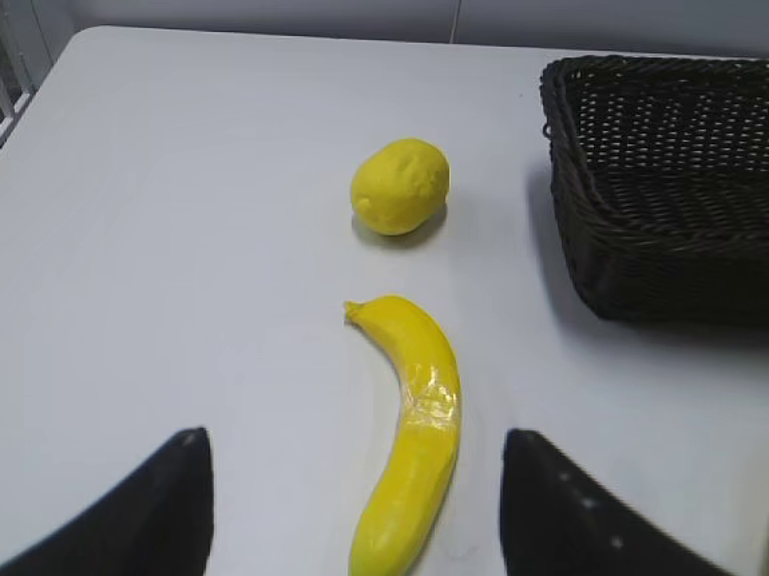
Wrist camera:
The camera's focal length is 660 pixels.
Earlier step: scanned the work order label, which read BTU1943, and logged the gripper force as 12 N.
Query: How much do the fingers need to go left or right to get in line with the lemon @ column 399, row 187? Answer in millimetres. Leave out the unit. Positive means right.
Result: 34
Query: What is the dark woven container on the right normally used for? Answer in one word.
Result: Storage
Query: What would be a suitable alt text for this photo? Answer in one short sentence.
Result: A banana and a lemon-like yellow fruit lie near a black basket, with dark gripper fingers in the foreground.
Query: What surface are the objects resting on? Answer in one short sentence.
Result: They are resting on a plain white tabletop.
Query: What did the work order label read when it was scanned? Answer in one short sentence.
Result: The work order label read BTU1943.
